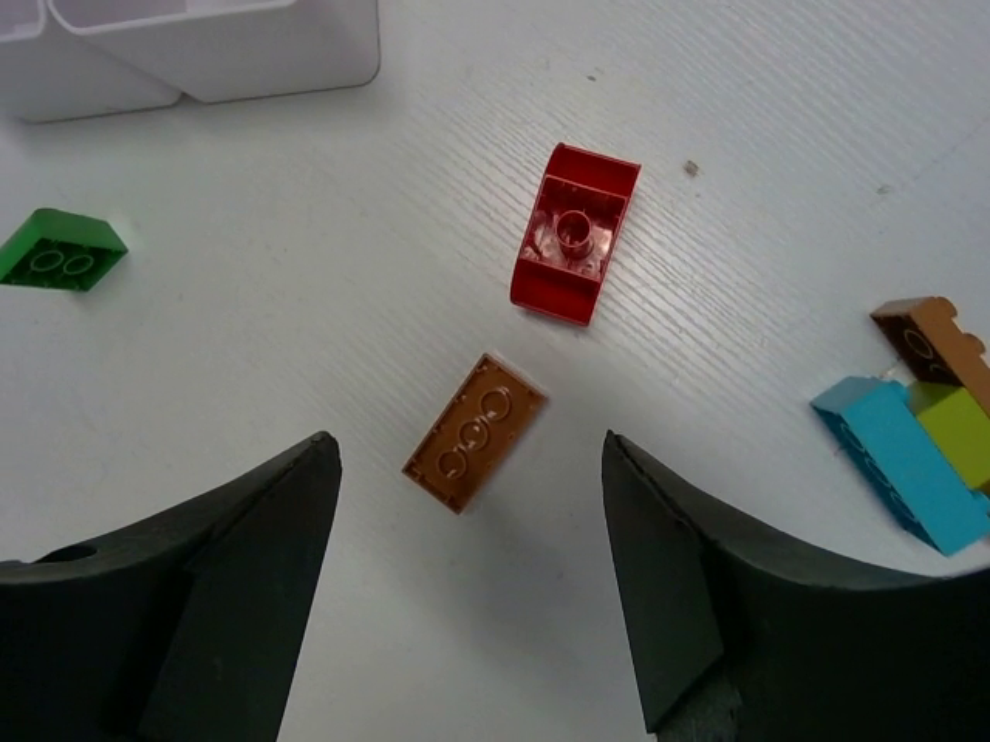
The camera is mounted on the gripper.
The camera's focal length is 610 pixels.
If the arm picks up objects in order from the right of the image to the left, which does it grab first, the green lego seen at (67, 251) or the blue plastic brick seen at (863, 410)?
the blue plastic brick
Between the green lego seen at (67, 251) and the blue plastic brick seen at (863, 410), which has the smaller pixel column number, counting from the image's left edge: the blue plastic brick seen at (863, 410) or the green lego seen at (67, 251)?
the green lego
